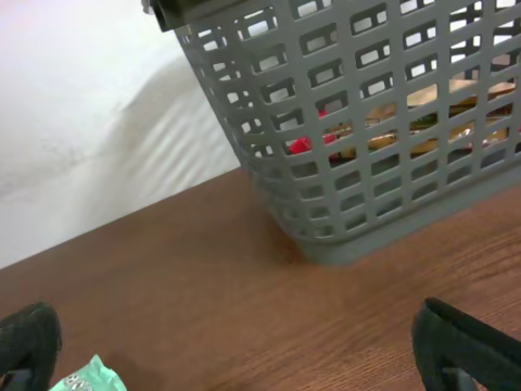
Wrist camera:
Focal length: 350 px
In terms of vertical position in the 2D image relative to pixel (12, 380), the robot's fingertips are further up.
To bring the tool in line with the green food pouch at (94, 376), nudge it left.
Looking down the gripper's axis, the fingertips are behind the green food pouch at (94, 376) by 13.7 cm.
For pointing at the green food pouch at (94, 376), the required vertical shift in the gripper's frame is down.
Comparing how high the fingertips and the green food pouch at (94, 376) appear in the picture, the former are higher.
